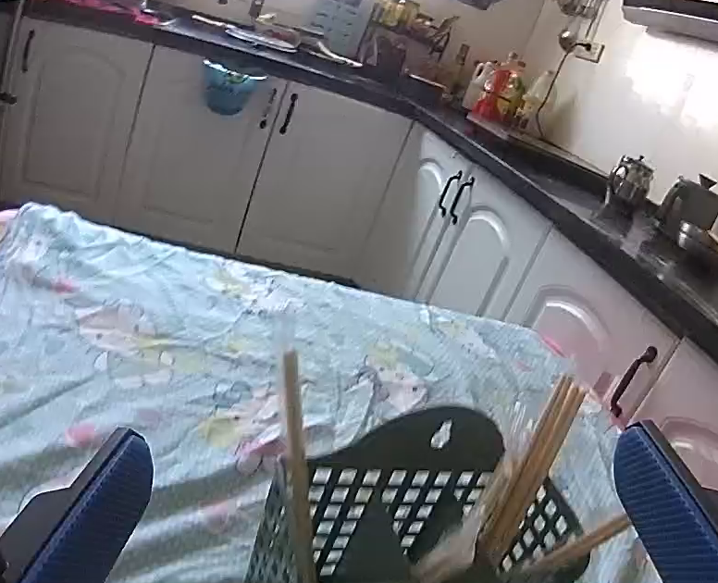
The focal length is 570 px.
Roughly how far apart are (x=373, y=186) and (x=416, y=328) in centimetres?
116.0

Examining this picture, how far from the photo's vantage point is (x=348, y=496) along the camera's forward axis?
30.3 cm

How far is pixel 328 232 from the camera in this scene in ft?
6.106

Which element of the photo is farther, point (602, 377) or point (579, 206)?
point (579, 206)

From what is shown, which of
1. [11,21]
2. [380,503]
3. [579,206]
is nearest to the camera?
[380,503]

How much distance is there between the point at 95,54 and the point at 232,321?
1.245 m

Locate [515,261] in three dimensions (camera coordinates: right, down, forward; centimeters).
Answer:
(31.5, -6.0, 111.9)

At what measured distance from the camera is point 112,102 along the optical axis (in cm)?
148.5

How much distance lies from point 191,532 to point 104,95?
1482 mm

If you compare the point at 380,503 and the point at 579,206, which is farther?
the point at 579,206

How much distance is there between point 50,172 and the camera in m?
1.540

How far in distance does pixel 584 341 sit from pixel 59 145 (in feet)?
4.935

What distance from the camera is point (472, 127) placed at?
4.942ft

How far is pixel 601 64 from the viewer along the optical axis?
174.8 centimetres

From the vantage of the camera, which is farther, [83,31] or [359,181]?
[359,181]

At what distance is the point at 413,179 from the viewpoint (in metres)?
1.669

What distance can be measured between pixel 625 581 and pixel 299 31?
6.199 feet

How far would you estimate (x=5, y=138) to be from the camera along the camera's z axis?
1443mm

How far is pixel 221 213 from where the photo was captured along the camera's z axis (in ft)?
5.722

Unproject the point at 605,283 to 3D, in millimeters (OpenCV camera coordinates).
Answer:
(400, -12, 869)

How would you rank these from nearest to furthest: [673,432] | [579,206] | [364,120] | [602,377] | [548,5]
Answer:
[673,432]
[602,377]
[579,206]
[364,120]
[548,5]

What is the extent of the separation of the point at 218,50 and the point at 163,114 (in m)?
0.247

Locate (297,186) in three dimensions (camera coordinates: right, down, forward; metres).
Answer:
(-0.192, -0.327, 1.755)
